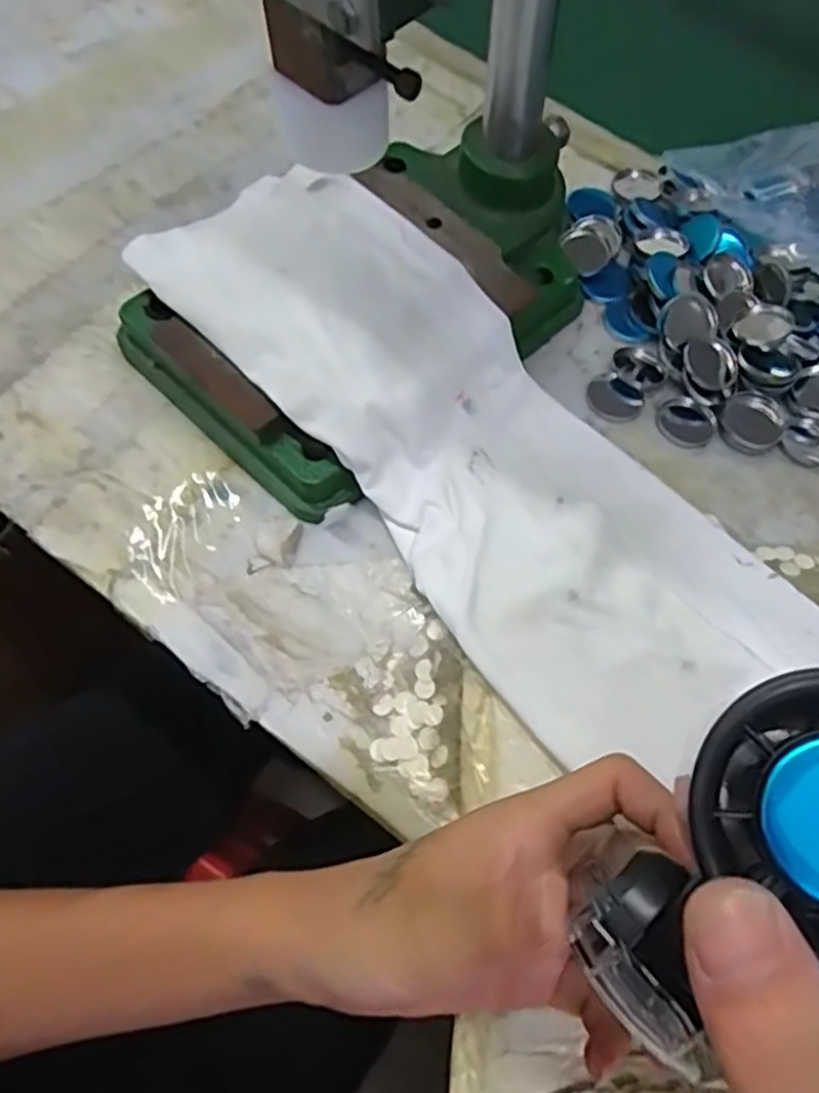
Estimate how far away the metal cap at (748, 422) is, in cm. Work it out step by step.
Edges: (718, 420), (786, 420)
Real size ≈ 3.5 cm
Size in the image = 786 − 718 = 68 px
Focal length ≈ 740 px
Depth = focal length × real size / size in the image = 740 × 3.5 / 68 = 38.1 cm
